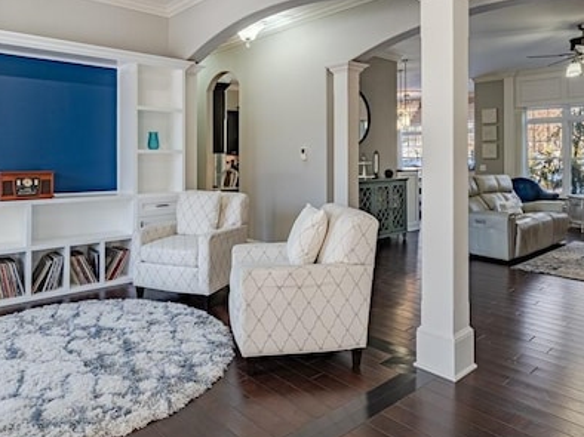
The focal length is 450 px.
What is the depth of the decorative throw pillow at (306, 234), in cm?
278.3
